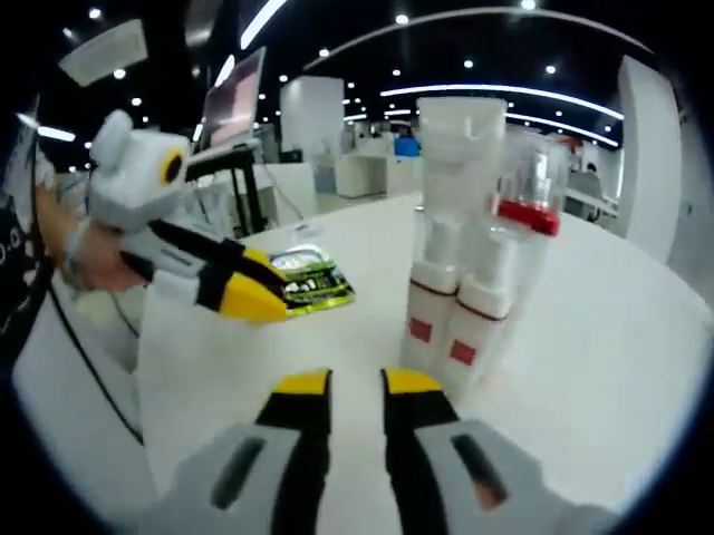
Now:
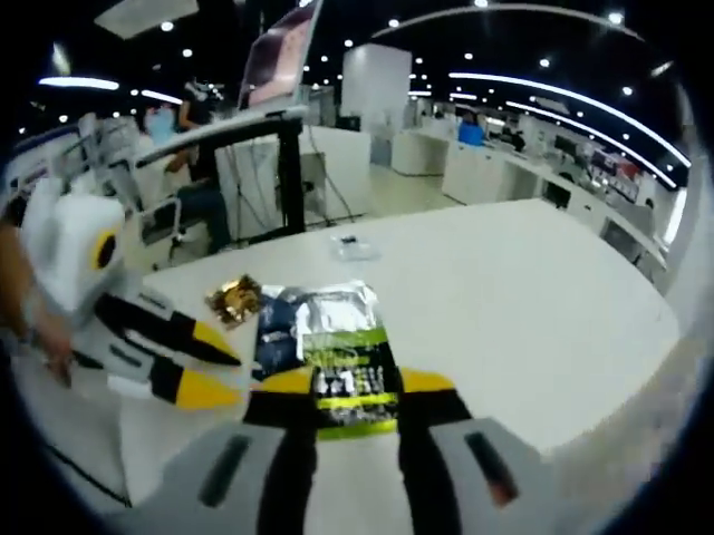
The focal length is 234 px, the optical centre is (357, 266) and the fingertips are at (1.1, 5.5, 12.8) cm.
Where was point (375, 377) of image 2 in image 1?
[329, 281]
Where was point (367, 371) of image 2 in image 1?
[324, 279]
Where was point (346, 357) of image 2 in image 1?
[310, 274]
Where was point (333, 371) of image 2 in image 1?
[301, 281]
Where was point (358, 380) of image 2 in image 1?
[318, 282]
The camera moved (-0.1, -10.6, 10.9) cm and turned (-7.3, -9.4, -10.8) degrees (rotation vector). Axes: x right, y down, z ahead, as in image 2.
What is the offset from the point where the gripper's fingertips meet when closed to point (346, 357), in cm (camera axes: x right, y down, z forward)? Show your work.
Match in image 1: (310, 274)
Lens distortion: small
Without the rotation = (310, 274) rotated by (7.3, 9.4, 10.8) degrees = (351, 239)
Shift in y = 239 − 357 = -118 px
Pixels from centre = 239 − 266 = -27 px
Depth = (focal length × move down − pixels from centre × move ahead) ÷ shift = (234 × (-10.6) − (-27) × 10.9) ÷ (-118) = (-2480.4 − (-294.3)) ÷ (-118) = -2186.1 ÷ (-118) = 18.5 cm
Right of the camera ≈ -0.9 cm
Down from the camera ≈ 7.6 cm
Offset = (right, down, depth) − fingertips = (-0.9, 7.6, 18.5) − (1.1, 5.5, 12.8) = (-2.0, 2.1, 5.7) cm
Between the fingers? no
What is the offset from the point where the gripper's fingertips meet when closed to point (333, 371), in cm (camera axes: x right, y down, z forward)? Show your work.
Match in image 1: (301, 281)
Lens distortion: small
Without the rotation = (301, 281) rotated by (7.3, 9.4, 10.8) degrees = (341, 244)
Shift in y = 244 − 371 = -127 px
Pixels from centre = 244 − 266 = -22 px
Depth = (focal length × move down − pixels from centre × move ahead) ÷ shift = (234 × (-10.6) − (-22) × 10.9) ÷ (-127) = (-2480.4 − (-239.8)) ÷ (-127) = -2240.6 ÷ (-127) = 17.6 cm
Right of the camera ≈ -2.0 cm
Down from the camera ≈ 8.6 cm
Offset = (right, down, depth) − fingertips = (-2.0, 8.6, 17.6) − (1.1, 5.5, 12.8) = (-3.1, 3.1, 4.8) cm
Between the fingers? no
